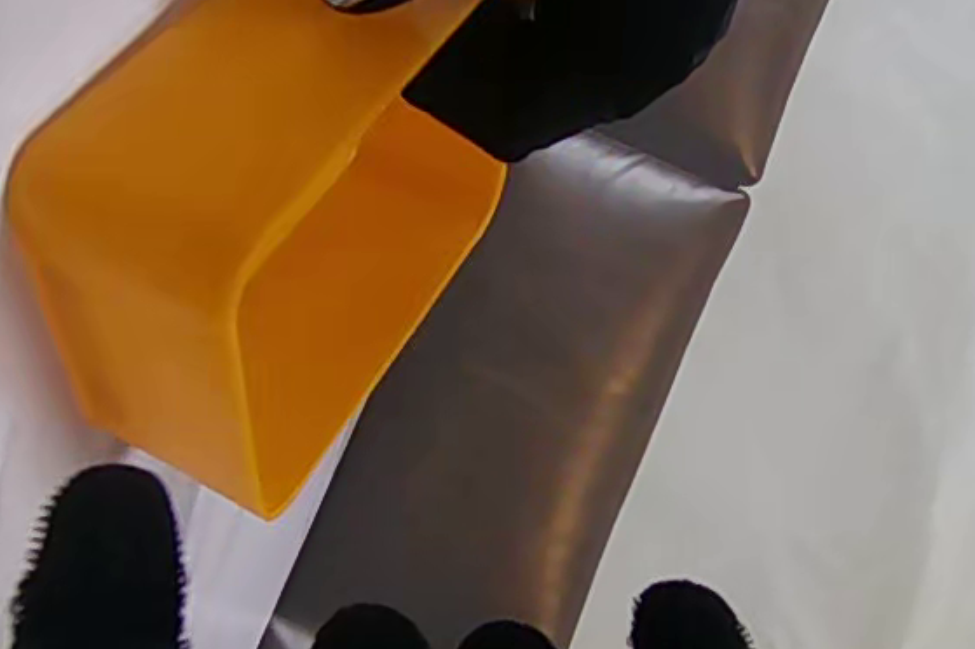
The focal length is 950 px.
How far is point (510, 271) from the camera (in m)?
0.66
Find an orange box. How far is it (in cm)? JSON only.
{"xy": [246, 203], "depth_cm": 20.1}
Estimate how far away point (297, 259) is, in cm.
33.3
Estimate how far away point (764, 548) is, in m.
0.60
